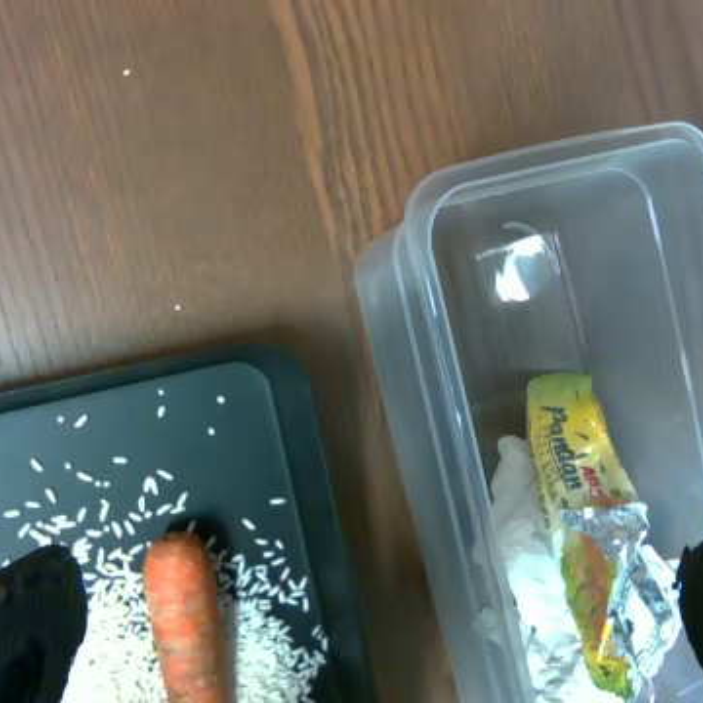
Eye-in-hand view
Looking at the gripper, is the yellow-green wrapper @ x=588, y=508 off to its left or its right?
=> Right, no doubt.
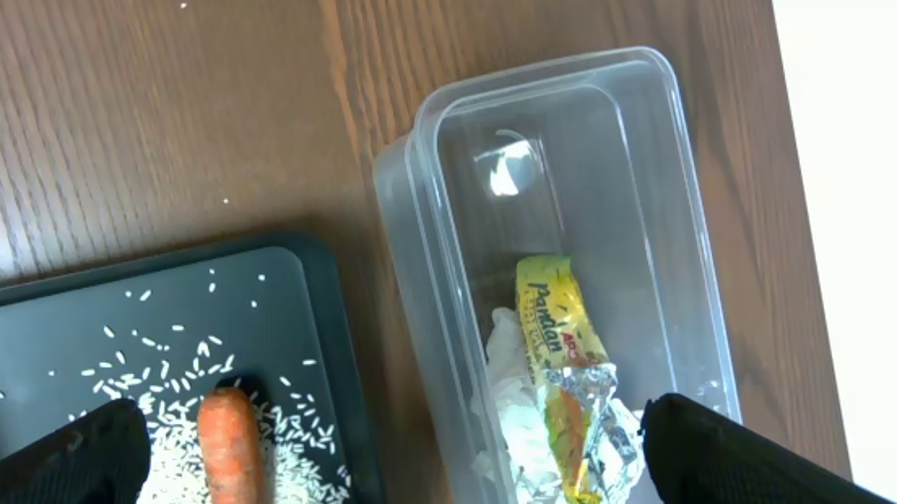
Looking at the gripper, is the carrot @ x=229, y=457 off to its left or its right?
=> Left, no doubt.
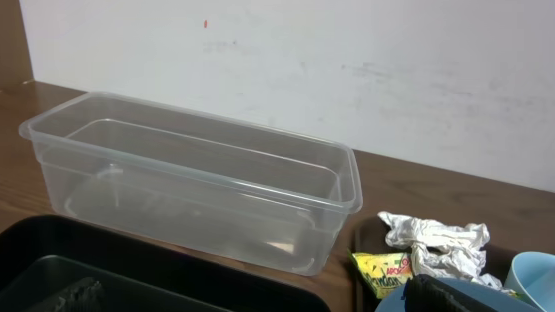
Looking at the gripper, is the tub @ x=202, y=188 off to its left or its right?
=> Left, no doubt.
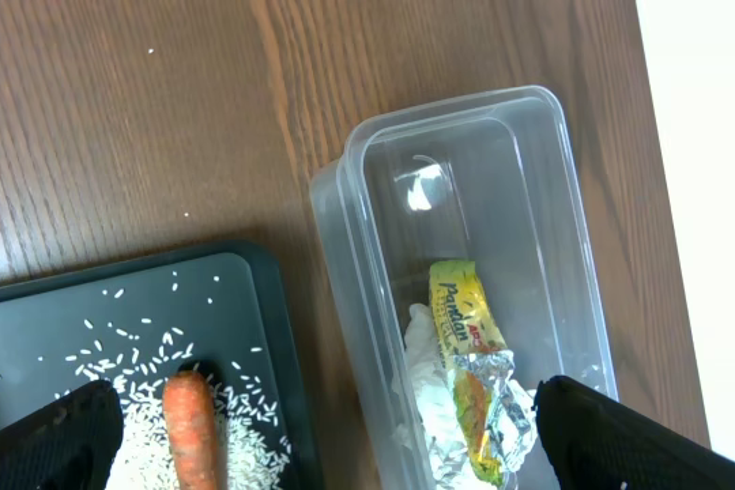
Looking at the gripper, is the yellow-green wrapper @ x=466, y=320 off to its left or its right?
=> Right, no doubt.
